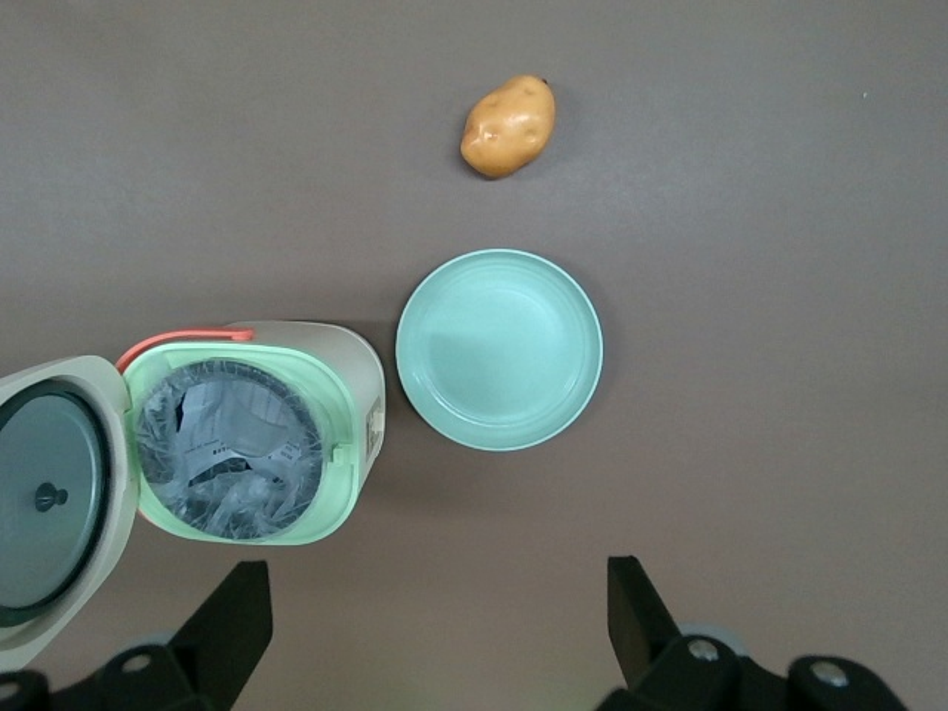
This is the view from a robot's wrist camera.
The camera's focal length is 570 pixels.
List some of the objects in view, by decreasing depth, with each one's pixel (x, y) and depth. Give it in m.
turquoise plate: [496, 348]; 0.572 m
brown potato: [513, 123]; 0.480 m
small trash bin: [258, 433]; 0.408 m

